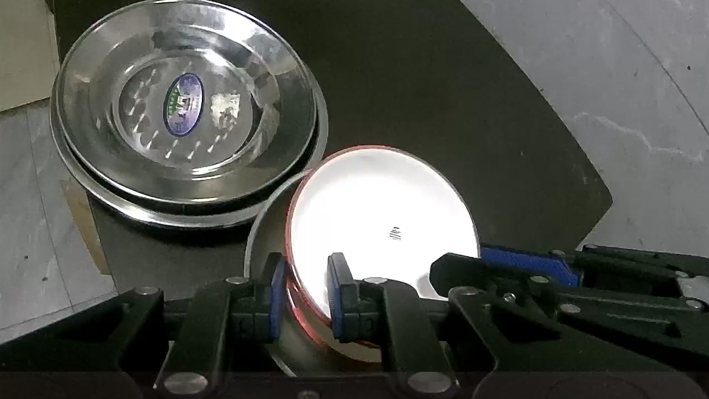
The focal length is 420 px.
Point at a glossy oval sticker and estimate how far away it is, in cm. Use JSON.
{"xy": [184, 97], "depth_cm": 25.6}
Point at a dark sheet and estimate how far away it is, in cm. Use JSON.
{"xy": [410, 72], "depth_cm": 36.9}
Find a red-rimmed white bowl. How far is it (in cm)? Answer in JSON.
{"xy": [379, 205], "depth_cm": 18.5}
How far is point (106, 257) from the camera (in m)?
0.194
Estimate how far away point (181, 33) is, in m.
0.266
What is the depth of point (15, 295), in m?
0.739
